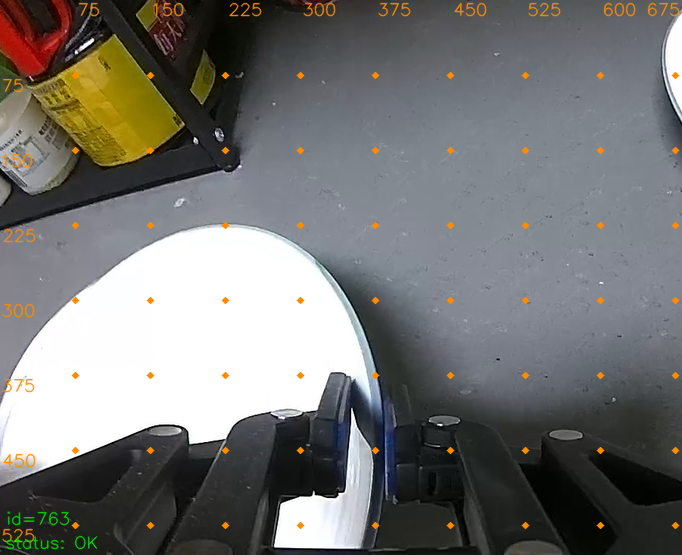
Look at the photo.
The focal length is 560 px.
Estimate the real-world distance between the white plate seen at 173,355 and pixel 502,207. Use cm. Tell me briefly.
Best guess: 14.8 cm.
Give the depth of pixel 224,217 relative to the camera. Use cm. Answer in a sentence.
It's about 28.9 cm away.
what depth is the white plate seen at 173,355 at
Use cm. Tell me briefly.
20.9 cm from the camera.
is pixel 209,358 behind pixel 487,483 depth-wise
Yes.
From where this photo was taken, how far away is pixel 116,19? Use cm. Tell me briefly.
Approximately 21.6 cm.
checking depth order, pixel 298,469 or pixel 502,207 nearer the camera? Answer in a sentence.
Pixel 298,469 is in front.
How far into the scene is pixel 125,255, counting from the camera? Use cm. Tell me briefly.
About 30.3 cm.
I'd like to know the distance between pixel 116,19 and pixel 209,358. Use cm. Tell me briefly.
Just about 15.0 cm.
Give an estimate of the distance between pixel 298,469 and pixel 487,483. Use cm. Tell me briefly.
3.8 cm
